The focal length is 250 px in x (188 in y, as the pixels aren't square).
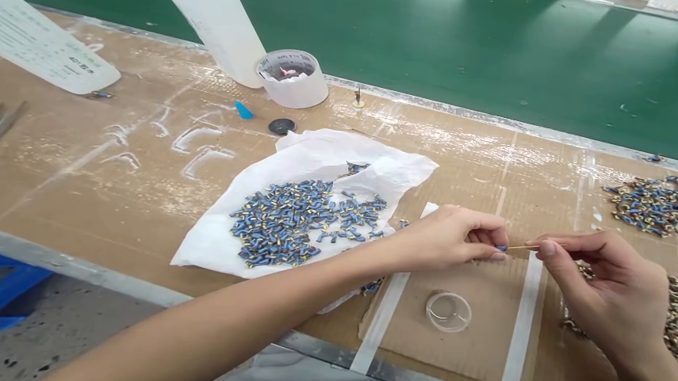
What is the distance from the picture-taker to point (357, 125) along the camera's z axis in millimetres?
355

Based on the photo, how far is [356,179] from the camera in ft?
0.98

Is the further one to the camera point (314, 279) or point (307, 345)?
point (307, 345)

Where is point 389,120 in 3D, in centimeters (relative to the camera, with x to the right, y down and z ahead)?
(7.4, -13.7, 35.6)

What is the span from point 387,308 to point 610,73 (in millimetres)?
692

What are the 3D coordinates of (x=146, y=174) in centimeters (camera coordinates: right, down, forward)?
(-22.0, -2.6, 36.3)

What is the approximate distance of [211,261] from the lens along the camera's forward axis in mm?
283

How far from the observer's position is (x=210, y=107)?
406mm

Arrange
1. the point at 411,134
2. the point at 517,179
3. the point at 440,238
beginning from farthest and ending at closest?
the point at 411,134
the point at 517,179
the point at 440,238

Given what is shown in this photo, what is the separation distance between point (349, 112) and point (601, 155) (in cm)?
37.7

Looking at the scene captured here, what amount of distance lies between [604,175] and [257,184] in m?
0.45

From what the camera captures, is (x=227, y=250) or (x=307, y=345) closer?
(x=307, y=345)

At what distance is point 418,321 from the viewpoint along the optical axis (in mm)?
234

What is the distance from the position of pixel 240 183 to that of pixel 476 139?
313 millimetres

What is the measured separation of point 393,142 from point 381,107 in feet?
0.29

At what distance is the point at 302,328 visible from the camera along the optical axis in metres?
0.26

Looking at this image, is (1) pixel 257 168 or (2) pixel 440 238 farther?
(1) pixel 257 168

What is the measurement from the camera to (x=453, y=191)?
0.29 meters

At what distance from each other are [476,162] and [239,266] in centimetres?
31.6

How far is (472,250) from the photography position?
213 millimetres

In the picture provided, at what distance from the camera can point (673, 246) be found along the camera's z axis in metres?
0.22

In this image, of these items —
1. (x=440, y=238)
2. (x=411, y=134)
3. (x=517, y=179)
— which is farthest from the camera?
(x=411, y=134)

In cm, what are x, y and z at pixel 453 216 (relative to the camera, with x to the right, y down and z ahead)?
(10.4, 3.2, 21.2)
